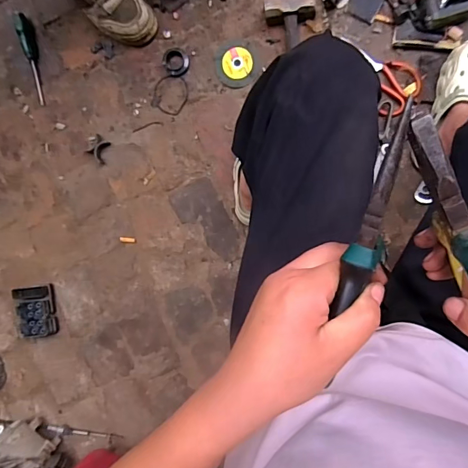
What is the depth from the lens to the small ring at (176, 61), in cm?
86.9
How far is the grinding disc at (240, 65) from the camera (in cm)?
87.6
